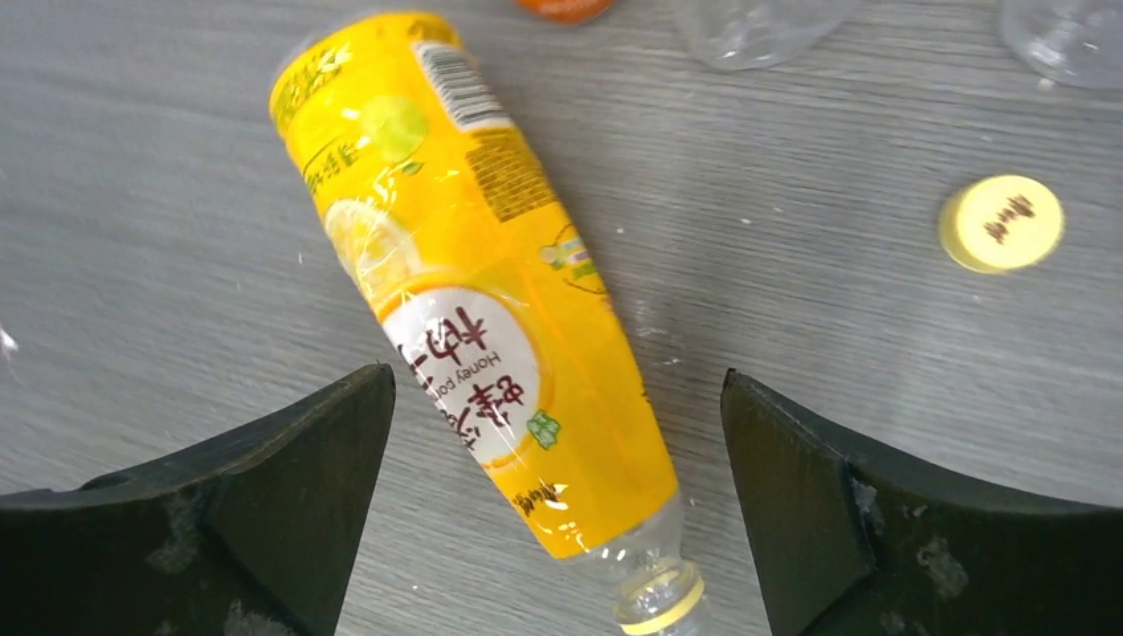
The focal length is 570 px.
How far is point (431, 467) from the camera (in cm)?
22.8
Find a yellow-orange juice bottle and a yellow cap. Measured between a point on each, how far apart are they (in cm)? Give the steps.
Yellow-orange juice bottle: at (461, 252), depth ≈ 16.6 cm
Yellow cap: at (1004, 217), depth ≈ 17.7 cm
Difference in the image plane ≈ 16.8 cm
Depth difference = 17.7 - 16.6 = 1.1 cm
Distance = sqrt(difference in the image plane^2 + depth difference^2) = sqrt(16.8^2 + 1.1^2) = 16.8 cm
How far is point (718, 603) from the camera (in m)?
0.203
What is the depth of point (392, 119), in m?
0.164
